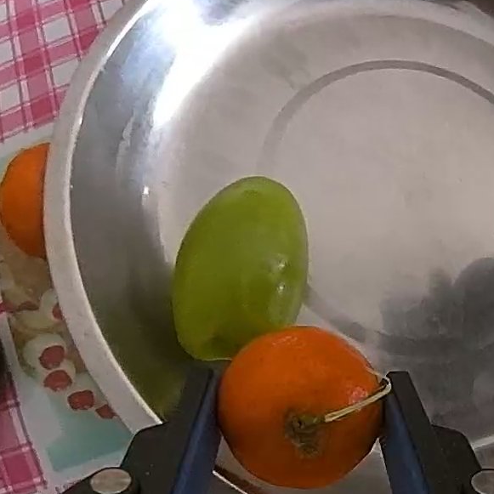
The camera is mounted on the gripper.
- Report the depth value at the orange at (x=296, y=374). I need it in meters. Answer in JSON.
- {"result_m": 0.105}
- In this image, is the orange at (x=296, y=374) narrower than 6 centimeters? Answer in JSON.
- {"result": true}
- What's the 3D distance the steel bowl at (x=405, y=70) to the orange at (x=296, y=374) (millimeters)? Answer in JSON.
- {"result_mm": 143}
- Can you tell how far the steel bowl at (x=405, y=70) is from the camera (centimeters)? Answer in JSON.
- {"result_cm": 20.0}
